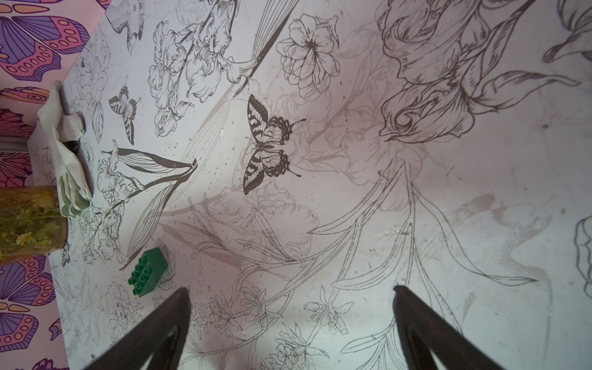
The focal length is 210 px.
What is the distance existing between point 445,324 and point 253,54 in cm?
22.2

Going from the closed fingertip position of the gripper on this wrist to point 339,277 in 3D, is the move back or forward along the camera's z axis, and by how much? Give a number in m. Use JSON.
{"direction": "forward", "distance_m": 0.078}

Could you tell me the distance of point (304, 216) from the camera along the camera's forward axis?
0.18 metres

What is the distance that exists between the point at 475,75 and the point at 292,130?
0.13 m

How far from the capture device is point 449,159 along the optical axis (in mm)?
133

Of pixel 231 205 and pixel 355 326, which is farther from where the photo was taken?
pixel 231 205

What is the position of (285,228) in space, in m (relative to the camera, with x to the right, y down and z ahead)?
(-0.005, 0.042, 0.195)

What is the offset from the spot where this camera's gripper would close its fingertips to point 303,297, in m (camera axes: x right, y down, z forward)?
(0.011, 0.049, 0.096)

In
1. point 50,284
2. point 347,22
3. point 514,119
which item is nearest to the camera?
point 514,119

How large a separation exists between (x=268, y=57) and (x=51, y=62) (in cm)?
52.9

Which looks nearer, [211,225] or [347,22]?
[347,22]

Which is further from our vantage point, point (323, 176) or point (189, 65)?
point (189, 65)

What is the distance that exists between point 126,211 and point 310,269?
0.32 meters

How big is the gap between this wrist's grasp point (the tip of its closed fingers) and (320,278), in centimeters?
9.4

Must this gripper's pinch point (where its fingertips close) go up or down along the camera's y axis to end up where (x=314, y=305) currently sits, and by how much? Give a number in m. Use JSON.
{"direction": "down", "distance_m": 0.053}

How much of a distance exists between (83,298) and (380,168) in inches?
25.59

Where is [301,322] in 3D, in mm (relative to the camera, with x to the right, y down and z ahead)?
(9, 123, 194)

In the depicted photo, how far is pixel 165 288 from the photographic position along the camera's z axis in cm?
29.9

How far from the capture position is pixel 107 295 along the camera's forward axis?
0.39 m

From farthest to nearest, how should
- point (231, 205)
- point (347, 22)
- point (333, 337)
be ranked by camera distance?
point (231, 205)
point (333, 337)
point (347, 22)

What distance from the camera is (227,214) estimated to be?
0.755 feet

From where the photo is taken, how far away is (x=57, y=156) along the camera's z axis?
44.7cm

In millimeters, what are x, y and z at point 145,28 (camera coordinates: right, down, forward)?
(-194, -190, 279)

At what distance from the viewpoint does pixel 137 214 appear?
322 mm

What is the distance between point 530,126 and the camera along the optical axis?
115 mm

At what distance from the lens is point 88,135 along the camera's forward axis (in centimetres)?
38.8

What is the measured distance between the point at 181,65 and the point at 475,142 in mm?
293
